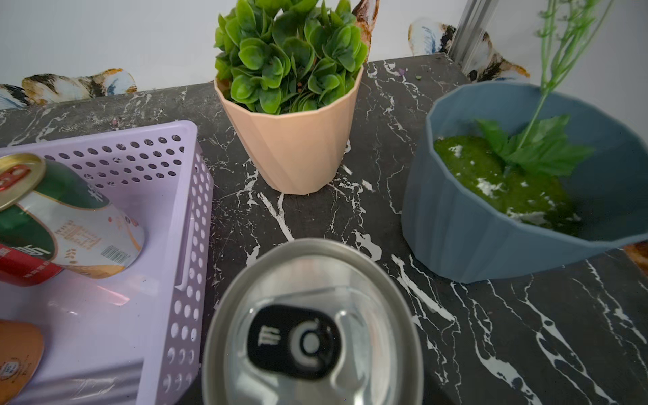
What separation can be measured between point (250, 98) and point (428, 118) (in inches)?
5.85

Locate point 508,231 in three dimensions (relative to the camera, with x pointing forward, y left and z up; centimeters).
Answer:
(12.6, -10.8, -1.4)

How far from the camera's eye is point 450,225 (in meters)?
0.156

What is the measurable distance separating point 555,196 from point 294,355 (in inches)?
9.27

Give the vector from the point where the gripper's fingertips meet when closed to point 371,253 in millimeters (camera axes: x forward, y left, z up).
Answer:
(150, -61, 2)

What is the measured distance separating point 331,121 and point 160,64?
0.427 metres

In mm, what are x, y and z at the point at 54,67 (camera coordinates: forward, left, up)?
(412, 472, 235)

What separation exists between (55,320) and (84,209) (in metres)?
0.126

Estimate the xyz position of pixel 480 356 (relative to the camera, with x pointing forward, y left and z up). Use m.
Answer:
(0.194, -0.143, -0.120)

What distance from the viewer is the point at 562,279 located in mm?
223

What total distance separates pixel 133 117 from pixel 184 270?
354 millimetres

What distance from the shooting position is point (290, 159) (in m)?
0.217

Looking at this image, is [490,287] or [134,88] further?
[134,88]

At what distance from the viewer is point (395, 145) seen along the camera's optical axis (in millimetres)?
327

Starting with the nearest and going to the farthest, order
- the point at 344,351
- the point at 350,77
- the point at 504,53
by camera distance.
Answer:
the point at 344,351, the point at 350,77, the point at 504,53

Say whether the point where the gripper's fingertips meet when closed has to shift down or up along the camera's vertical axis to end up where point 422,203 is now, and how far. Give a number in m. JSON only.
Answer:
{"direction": "up", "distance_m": 0.052}

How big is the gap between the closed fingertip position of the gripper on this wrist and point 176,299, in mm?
117

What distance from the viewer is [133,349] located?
0.682 feet

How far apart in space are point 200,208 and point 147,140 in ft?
0.311

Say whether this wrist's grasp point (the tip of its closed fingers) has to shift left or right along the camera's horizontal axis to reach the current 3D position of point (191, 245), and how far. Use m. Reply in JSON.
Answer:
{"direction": "left", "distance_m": 0.111}

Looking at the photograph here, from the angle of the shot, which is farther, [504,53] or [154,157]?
[504,53]

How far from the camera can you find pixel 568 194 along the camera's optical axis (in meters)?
0.182

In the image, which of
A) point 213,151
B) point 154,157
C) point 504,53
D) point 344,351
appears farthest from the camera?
point 504,53

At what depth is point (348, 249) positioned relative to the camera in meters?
0.074

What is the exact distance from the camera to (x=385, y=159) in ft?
1.031

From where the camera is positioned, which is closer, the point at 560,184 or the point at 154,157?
the point at 560,184

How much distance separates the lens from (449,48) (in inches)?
18.61
